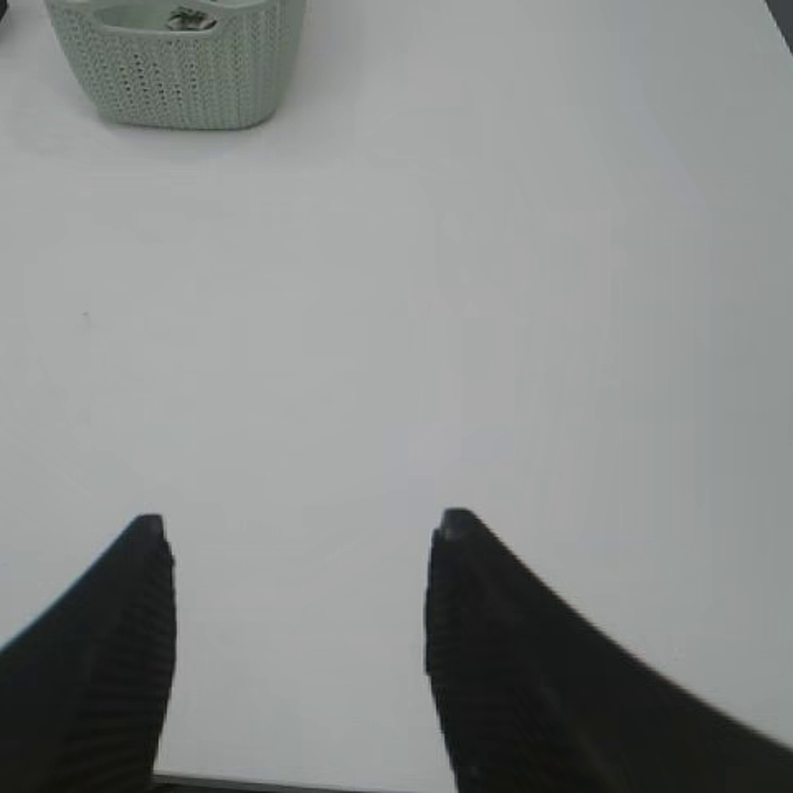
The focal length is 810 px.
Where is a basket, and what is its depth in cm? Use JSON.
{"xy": [180, 65], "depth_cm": 47.7}
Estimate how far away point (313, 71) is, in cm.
56.6
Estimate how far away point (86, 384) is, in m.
0.406
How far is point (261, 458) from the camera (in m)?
0.380
